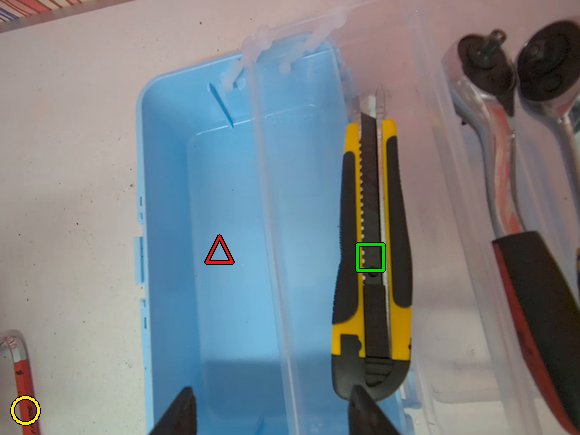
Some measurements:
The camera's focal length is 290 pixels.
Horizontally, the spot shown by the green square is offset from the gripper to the right.
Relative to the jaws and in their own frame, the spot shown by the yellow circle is 232 millimetres to the left, 177 millimetres down and 120 millimetres forward.
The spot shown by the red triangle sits 181 millimetres from the gripper's fingertips.
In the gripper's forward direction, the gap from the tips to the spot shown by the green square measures 69 millimetres.
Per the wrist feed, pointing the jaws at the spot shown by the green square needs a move up.
